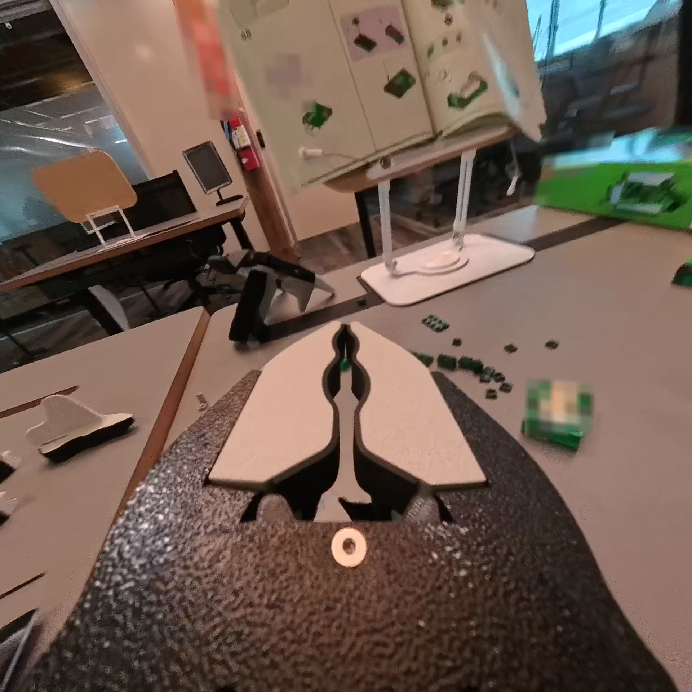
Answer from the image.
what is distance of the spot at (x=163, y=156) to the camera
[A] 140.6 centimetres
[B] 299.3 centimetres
B

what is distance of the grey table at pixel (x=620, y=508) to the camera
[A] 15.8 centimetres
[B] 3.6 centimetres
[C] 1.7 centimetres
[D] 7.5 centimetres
A

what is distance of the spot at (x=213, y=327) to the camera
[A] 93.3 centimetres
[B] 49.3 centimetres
B

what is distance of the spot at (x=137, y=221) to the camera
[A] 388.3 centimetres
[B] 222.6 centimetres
B

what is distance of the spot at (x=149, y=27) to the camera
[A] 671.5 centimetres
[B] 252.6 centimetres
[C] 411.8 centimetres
B

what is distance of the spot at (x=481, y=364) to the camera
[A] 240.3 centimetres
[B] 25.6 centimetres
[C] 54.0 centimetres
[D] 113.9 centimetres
B

